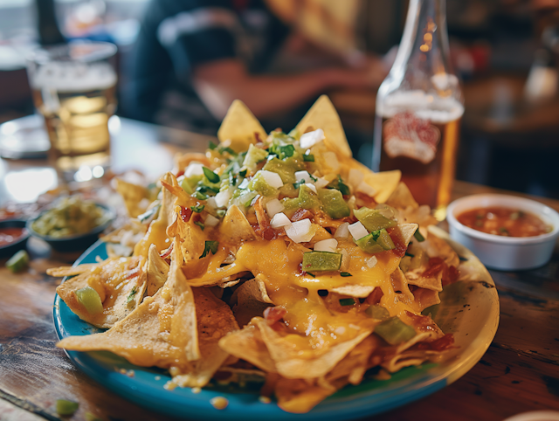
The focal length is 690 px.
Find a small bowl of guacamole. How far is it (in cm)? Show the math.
Position in the image: (71, 224)
Edges: (30, 231), (113, 215)
Size in the image = sqrt((113 - 30)^2 + (231 - 215)^2) = 85 px
Actual size: about 6.9 cm
Distance from the camera = focal length * actual size / size in the image = 690 * 6.9 / 85 = 56.0 cm
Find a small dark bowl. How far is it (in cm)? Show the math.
Position in the image: (74, 238)
Edges: (31, 235), (113, 219)
Size in the image = sqrt((113 - 31)^2 + (235 - 219)^2) = 84 px
Actual size: about 6.6 cm
Distance from the camera = focal length * actual size / size in the image = 690 * 6.6 / 84 = 54.2 cm
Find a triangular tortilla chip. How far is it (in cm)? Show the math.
Position in the image: (153, 328)
Edges: (69, 349), (193, 306)
Size in the image = sqrt((193 - 69)^2 + (349 - 306)^2) = 131 px
Actual size: about 7.5 cm
Distance from the camera = focal length * actual size / size in the image = 690 * 7.5 / 131 = 39.5 cm
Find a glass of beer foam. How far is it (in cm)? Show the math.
Position in the image: (76, 105)
Edges: (69, 44), (83, 180)
Size in the image = sqrt((83 - 69)^2 + (180 - 44)^2) = 137 px
Actual size: about 13.5 cm
Distance from the camera = focal length * actual size / size in the image = 690 * 13.5 / 137 = 68.0 cm
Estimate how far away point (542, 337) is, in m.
0.444
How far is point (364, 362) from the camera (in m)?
0.377
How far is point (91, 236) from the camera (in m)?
0.552
